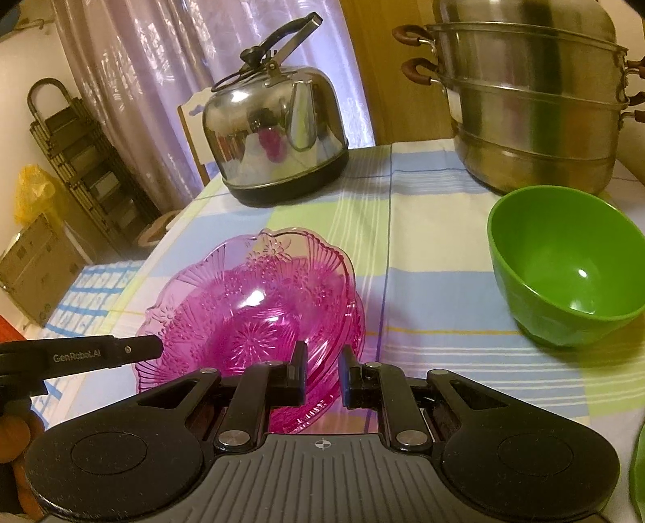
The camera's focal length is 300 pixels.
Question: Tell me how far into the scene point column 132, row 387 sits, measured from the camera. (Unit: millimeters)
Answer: The camera is separated from point column 132, row 387 by 262 mm.

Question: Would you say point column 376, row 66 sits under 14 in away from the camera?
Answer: Nope.

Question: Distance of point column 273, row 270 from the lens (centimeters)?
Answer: The depth of point column 273, row 270 is 24.6 cm.

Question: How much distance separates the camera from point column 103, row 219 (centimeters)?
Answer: Relative to the camera, point column 103, row 219 sits at a depth of 166.7 cm.

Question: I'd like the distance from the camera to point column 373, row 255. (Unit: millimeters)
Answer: Point column 373, row 255 sits 329 mm from the camera.

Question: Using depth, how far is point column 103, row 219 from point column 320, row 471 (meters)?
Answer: The vector from point column 103, row 219 to point column 320, row 471 has a length of 2.228 m.

